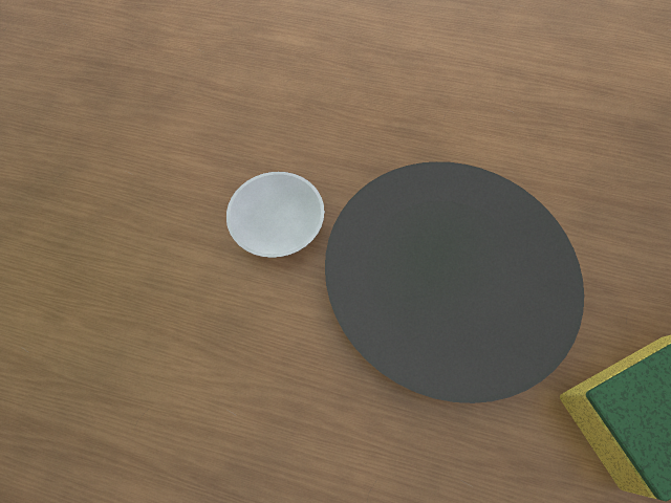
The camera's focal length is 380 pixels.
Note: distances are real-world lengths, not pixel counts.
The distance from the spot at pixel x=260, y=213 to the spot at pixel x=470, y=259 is 18.8 cm.
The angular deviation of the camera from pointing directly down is 24°.
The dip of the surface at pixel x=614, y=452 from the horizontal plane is 89°.
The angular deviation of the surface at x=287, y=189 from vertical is 51°.
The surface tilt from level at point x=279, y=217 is 0°.
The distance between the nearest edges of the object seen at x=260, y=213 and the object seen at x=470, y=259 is 0.9 cm.
